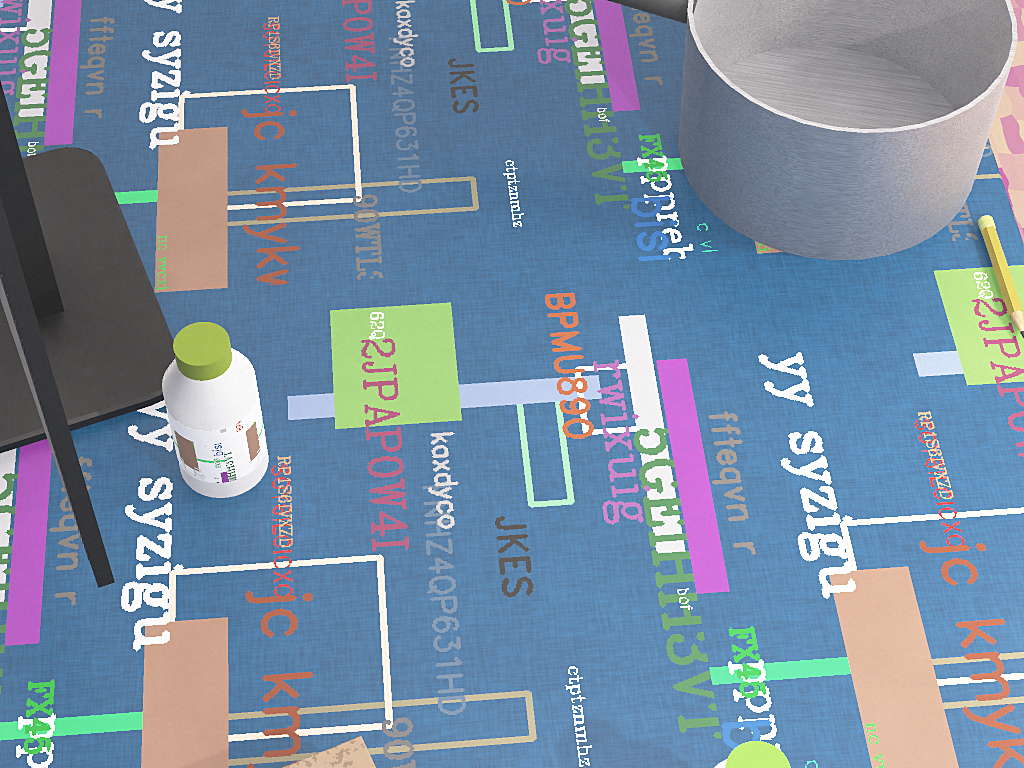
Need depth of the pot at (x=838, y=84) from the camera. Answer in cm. roughly 130.1 cm
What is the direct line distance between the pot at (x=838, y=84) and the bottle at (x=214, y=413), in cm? roughly 51.0 cm
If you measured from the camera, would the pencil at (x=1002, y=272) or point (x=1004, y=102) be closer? the pencil at (x=1002, y=272)
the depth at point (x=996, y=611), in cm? roughly 105.7 cm
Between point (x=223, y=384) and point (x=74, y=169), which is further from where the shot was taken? point (x=74, y=169)
